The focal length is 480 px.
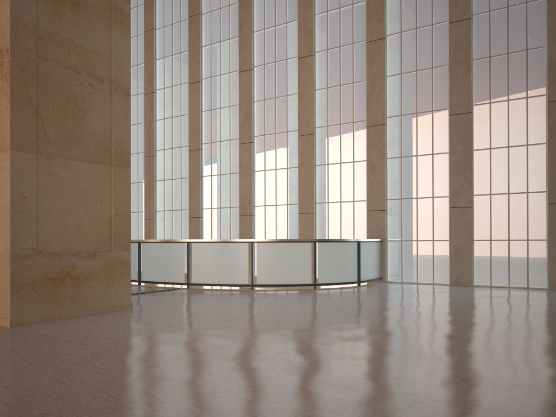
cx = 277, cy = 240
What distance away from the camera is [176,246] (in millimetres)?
17321

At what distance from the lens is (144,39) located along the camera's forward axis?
2692cm

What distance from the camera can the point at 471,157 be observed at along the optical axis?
1780 cm

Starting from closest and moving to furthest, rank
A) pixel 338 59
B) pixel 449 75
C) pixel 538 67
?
pixel 538 67, pixel 449 75, pixel 338 59

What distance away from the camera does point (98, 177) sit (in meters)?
11.3

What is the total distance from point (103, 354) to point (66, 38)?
7.37 m

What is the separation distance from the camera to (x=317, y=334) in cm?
871

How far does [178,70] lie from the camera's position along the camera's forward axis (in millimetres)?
25752

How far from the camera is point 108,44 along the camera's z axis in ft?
38.0

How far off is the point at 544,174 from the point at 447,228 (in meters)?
3.72

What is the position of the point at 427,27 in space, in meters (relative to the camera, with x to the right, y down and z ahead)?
(5.83, -8.32, 18.81)

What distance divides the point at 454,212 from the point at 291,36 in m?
11.0

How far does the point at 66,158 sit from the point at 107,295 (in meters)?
3.31

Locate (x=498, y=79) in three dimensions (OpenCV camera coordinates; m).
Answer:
(8.01, -5.84, 17.44)

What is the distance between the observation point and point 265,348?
7.53 m

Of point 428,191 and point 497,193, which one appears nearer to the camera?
point 497,193

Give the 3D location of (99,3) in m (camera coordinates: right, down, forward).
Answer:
(-4.22, -5.59, 11.36)

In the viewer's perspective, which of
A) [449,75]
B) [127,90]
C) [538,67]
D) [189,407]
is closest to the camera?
[189,407]

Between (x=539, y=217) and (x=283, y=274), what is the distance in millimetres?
9146

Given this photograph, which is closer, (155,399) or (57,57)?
(155,399)

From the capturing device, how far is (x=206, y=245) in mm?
16873

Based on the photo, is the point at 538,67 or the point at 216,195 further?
the point at 216,195

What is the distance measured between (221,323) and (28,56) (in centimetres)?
676
